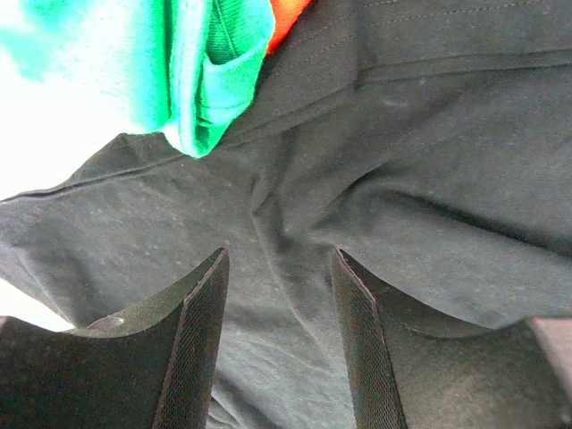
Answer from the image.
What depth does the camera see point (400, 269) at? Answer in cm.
17.3 cm
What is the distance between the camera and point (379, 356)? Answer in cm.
8.1 cm
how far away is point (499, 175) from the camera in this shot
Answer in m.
0.142 m
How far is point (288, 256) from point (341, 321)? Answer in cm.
5.7 cm
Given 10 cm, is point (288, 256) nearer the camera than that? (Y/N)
N
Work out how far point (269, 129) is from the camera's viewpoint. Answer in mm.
150 mm
